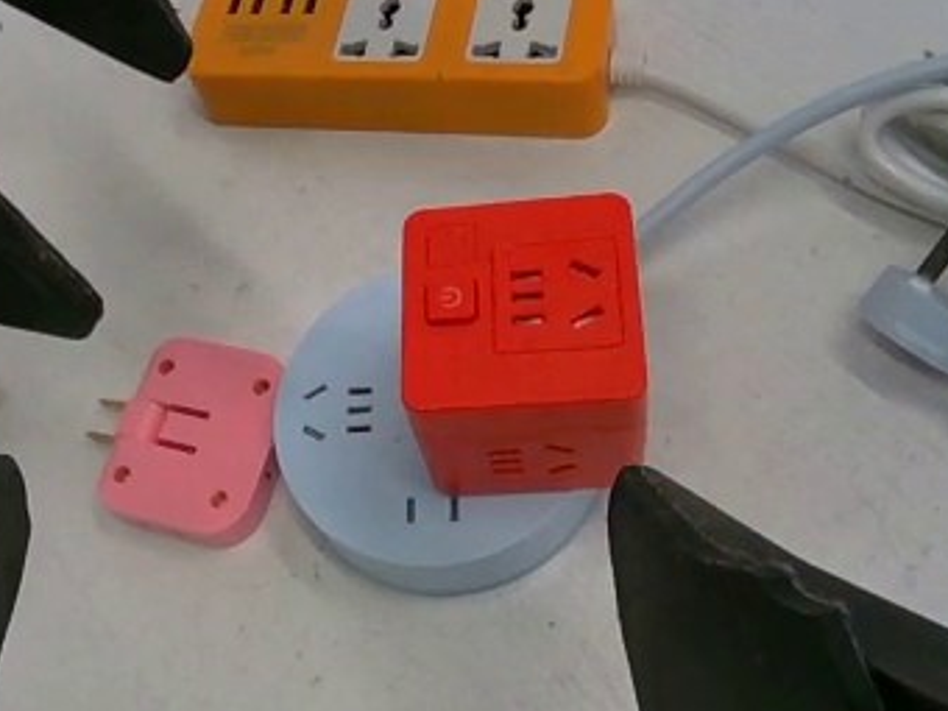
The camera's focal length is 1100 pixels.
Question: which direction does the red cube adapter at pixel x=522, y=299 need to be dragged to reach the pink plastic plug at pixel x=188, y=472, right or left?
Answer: left

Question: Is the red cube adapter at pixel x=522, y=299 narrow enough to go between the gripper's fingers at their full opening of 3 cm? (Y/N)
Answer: N

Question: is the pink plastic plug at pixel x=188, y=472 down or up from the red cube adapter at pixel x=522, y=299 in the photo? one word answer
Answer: down

